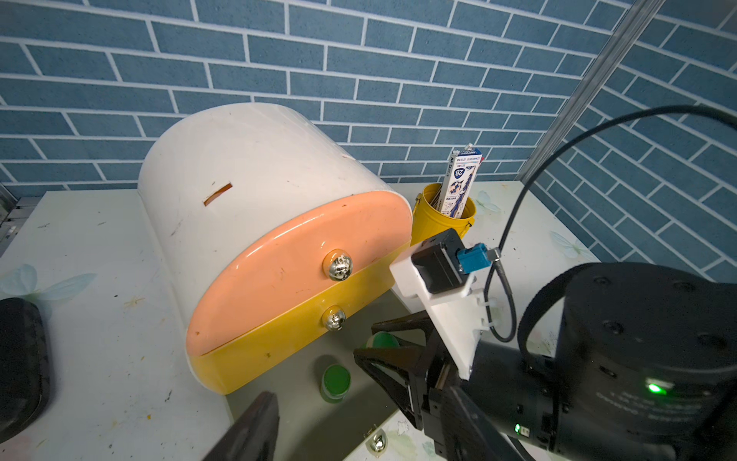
- the yellow bucket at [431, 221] left or right of hand: right
- Euclidean distance to the knob at [336, 263] from fingertips: 11 centimeters
- fingertip plane to the yellow bucket: 36 centimeters
